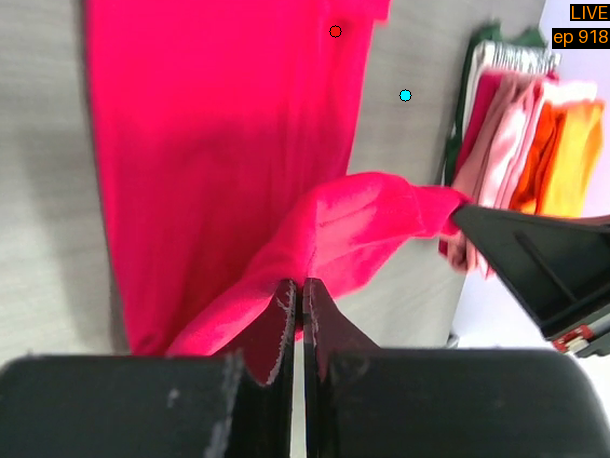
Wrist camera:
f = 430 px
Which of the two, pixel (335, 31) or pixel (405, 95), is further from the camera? pixel (405, 95)
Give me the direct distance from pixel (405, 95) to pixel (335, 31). roughly 12 centimeters
